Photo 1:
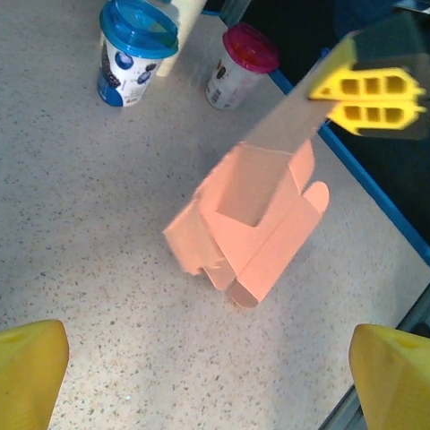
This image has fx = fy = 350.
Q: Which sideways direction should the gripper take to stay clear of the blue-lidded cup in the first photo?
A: right
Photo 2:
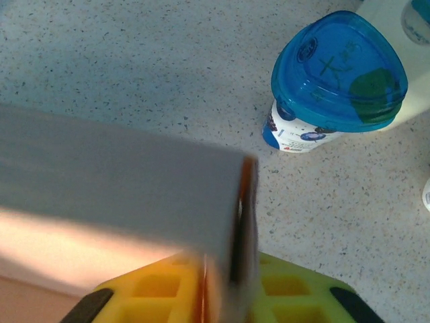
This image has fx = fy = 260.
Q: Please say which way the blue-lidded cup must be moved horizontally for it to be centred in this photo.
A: left
